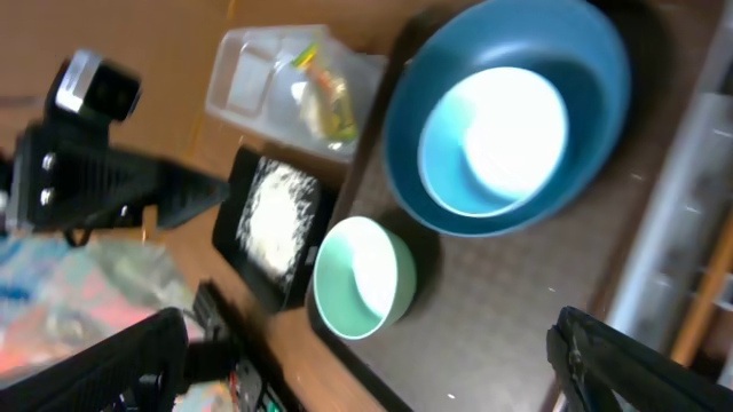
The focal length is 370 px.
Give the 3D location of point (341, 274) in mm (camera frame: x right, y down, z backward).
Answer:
(-24, 80, -424)

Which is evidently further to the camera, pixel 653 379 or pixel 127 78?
pixel 127 78

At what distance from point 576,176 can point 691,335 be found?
11.0cm

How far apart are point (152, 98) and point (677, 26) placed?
3.153 ft

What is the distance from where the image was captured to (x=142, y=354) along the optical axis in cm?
7.7

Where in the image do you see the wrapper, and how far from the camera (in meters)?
(321,93), 0.480 meters

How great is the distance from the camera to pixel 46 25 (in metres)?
0.729

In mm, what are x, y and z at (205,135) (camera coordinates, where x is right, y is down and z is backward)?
(-376, -164, -884)

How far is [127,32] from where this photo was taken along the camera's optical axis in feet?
2.666

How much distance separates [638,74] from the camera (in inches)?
10.42

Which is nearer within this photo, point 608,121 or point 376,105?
point 608,121

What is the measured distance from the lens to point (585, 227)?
272 millimetres

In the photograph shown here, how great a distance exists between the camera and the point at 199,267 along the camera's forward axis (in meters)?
0.774

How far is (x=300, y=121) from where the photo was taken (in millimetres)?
573

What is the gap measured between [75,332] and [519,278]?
3.598 ft

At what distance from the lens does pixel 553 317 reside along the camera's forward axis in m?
0.276

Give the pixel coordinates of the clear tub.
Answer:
(247, 79)

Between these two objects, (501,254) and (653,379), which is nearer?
(653,379)

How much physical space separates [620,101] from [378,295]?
0.276 meters
